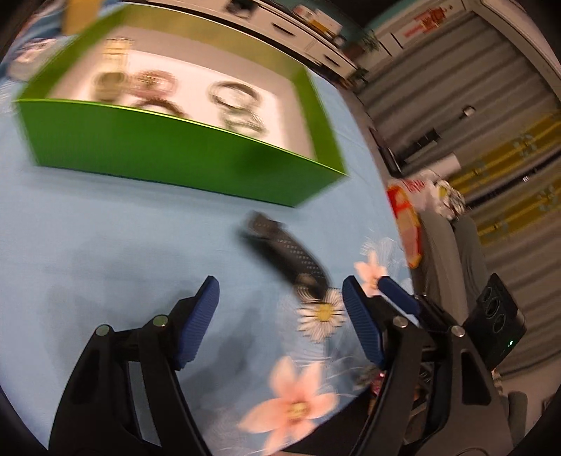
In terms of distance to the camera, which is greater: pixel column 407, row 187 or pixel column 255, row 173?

pixel column 407, row 187

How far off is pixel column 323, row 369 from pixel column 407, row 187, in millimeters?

about 1138 mm

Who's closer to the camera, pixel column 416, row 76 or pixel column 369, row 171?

pixel column 369, row 171

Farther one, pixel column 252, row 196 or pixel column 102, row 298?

pixel column 252, row 196

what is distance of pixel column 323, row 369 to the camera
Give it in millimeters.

about 183 mm

